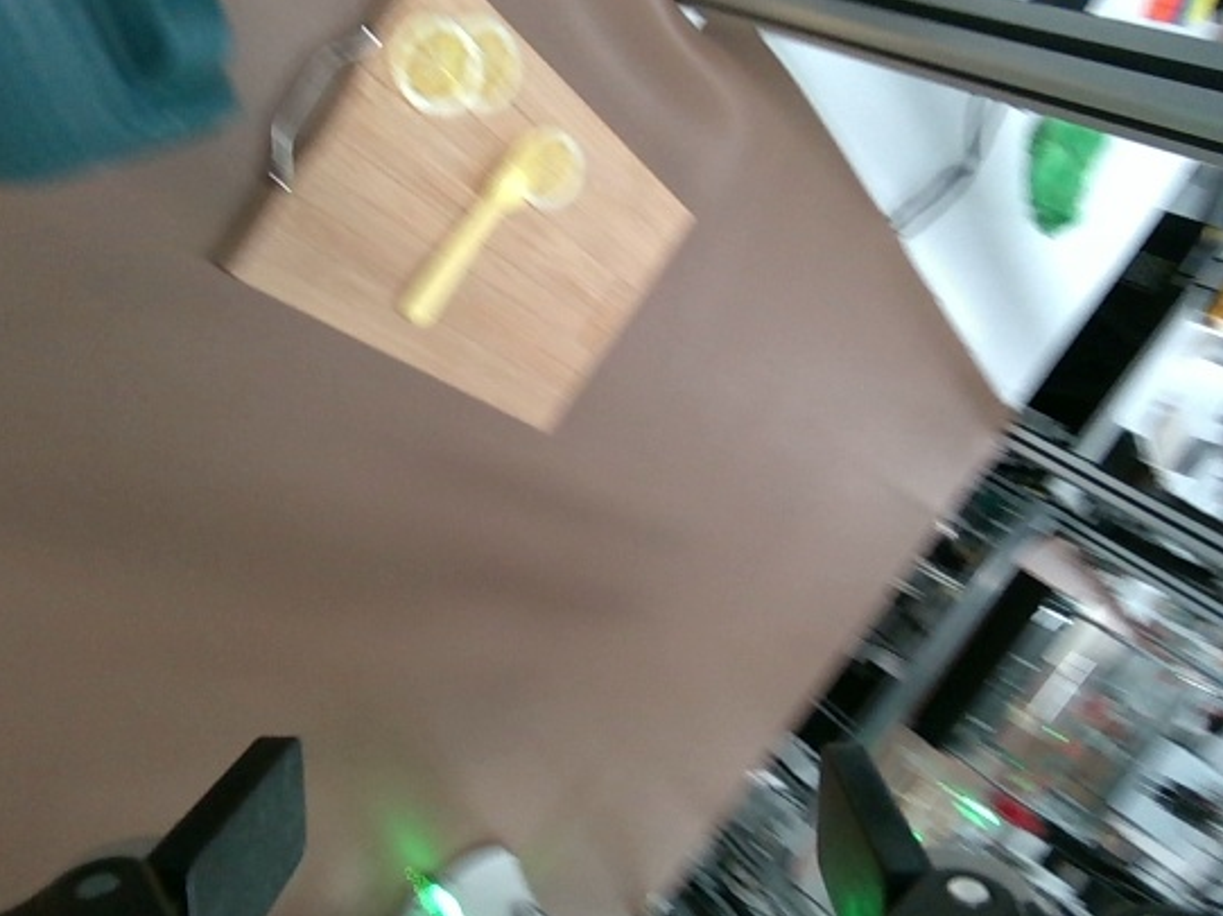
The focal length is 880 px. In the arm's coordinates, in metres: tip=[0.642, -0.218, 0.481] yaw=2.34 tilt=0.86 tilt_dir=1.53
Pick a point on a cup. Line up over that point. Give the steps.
Cup: at (46, 23)
Where the gripper would land: (23, 148)
Error right in the image ~ -0.007 m (measured parallel to the ground, though from here the point appears right of the landing spot)
Error up in the image ~ 0.102 m
Image right, in the arm's axes = (cos(yaw), sin(yaw)) = (cos(2.34), sin(2.34)) = (-0.696, 0.718)
Image up, in the arm's axes = (-sin(yaw), cos(yaw)) = (-0.718, -0.696)
Move = error right * image right + error up * image up = -0.007 * (-0.696, 0.718) + 0.102 * (-0.718, -0.696) = (-0.068, -0.076) m
Target = tip + move = (0.642, -0.218) + (-0.068, -0.076) = (0.574, -0.294) m
Distance to move = sqrt((-0.068)**2 + (-0.076)**2) = 0.102 m
Already lined up (within 0.02 m)? 0.102 >= 0.02, so no
